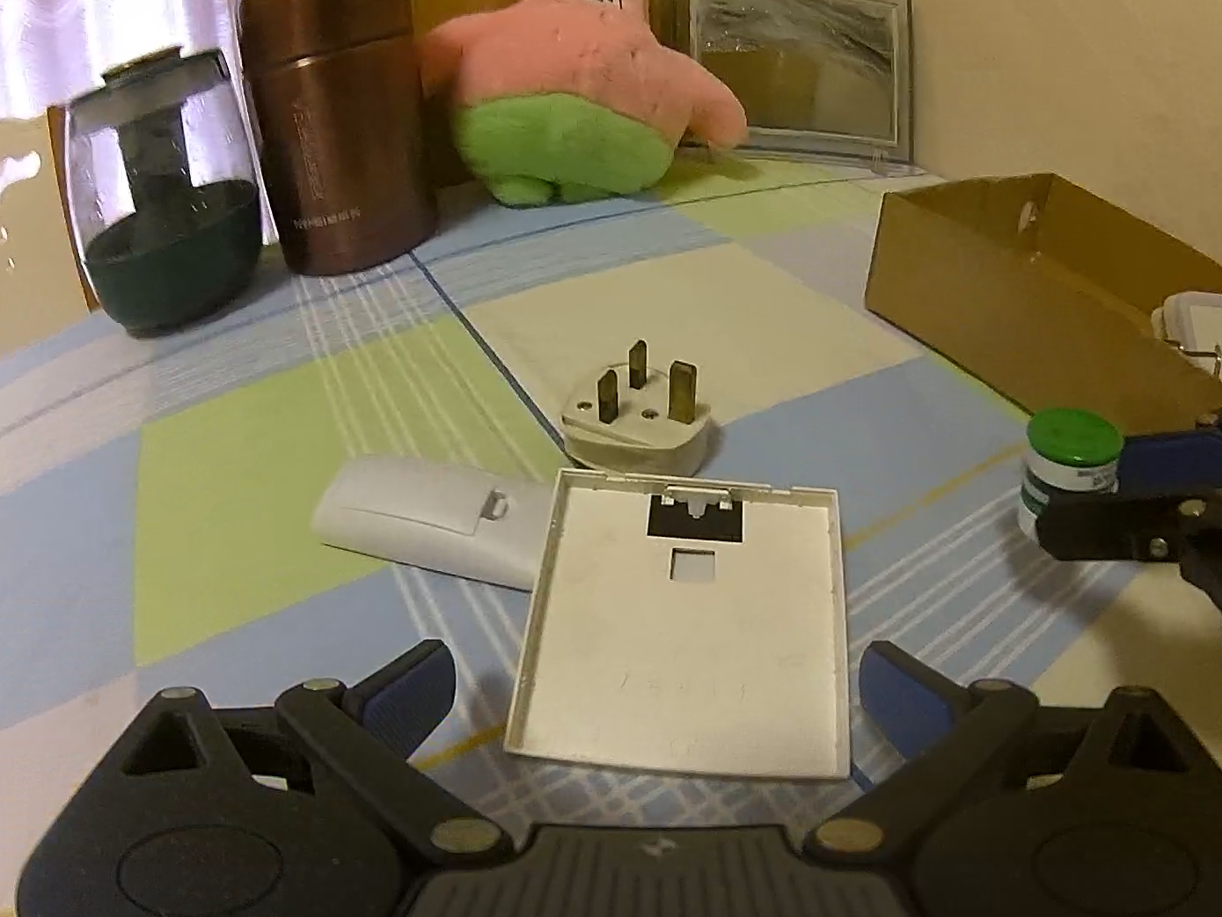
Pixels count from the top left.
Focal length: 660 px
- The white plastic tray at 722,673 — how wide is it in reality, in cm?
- Roughly 9.1 cm
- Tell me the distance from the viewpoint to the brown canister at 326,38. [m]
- Roughly 0.269 m
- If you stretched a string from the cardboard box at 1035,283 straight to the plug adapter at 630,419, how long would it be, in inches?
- Roughly 7.0 in
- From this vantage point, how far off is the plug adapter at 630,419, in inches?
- Roughly 8.8 in
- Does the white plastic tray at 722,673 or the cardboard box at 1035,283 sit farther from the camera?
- The cardboard box
